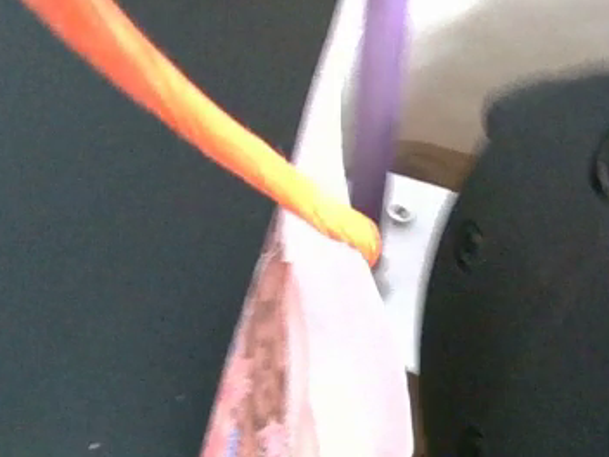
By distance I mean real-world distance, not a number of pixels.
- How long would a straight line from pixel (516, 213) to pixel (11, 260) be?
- 34.8 cm.
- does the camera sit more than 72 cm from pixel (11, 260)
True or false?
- False.
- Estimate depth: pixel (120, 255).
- 37.8 cm.
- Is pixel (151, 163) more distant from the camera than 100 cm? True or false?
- False.
